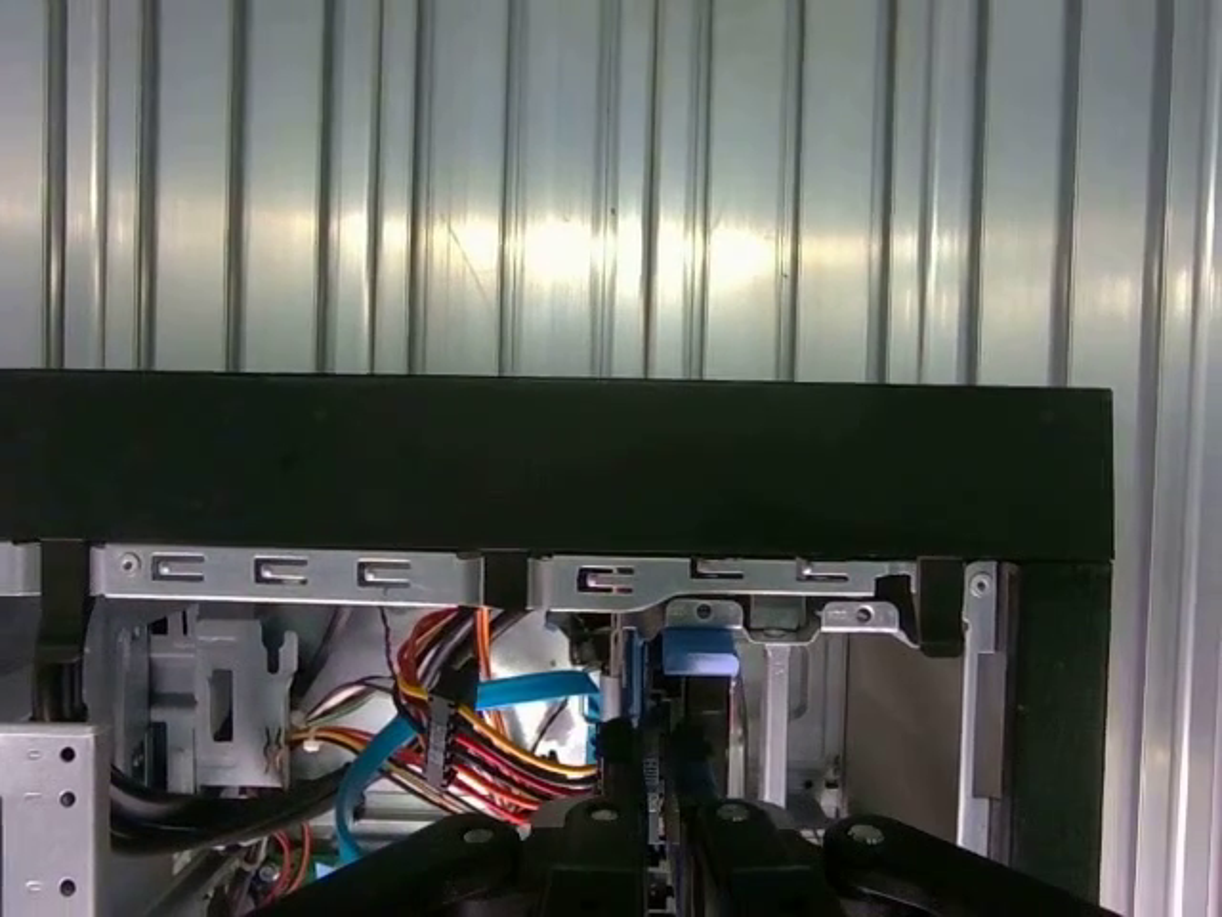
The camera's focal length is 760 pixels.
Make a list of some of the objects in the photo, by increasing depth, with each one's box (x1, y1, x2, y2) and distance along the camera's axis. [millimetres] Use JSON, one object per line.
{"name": "silver metal bracket", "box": [92, 544, 483, 608], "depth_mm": 160}
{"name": "silver metal bracket", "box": [529, 556, 916, 613], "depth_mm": 161}
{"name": "silver metal bracket", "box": [0, 543, 40, 598], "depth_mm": 161}
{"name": "silver metal bracket", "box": [957, 562, 1008, 856], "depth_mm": 162}
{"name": "silver metal bracket", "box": [0, 724, 109, 917], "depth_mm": 168}
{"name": "silver metal bracket", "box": [819, 600, 915, 648], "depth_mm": 171}
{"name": "silver metal bracket", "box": [758, 644, 792, 806], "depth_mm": 175}
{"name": "black cable", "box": [32, 659, 84, 722], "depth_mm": 184}
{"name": "black cable", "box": [109, 766, 193, 820], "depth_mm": 204}
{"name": "blue flat cable", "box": [336, 671, 598, 864], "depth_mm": 219}
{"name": "black cable", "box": [113, 768, 348, 856], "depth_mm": 243}
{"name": "silver metal bracket", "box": [149, 609, 298, 793], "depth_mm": 272}

